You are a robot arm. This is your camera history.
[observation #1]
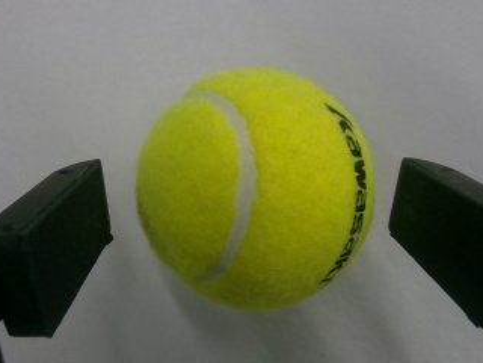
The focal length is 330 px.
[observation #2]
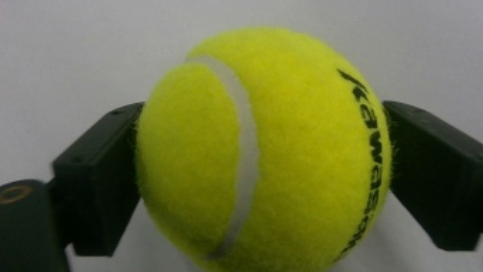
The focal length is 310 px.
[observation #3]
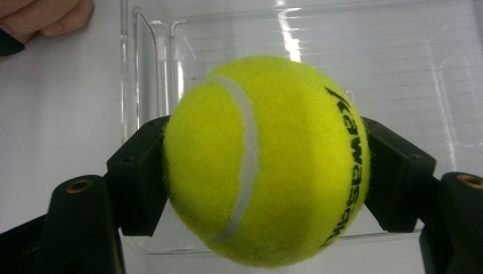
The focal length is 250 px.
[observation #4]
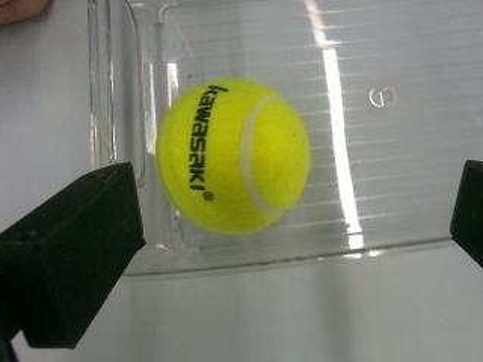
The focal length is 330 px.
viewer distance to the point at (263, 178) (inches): 5
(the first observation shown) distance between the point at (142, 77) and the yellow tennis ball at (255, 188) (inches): 4
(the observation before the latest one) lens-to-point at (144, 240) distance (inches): 7
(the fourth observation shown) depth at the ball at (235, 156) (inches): 5
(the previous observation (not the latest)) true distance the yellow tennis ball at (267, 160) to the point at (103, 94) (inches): 7
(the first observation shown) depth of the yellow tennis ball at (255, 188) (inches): 3
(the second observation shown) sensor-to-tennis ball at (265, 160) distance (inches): 2
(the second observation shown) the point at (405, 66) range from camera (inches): 5
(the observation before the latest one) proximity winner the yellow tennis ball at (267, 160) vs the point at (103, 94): yellow tennis ball at (267, 160)
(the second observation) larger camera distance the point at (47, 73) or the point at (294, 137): point at (47, 73)
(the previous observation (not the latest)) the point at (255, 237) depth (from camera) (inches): 3
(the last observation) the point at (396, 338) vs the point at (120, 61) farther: point at (120, 61)
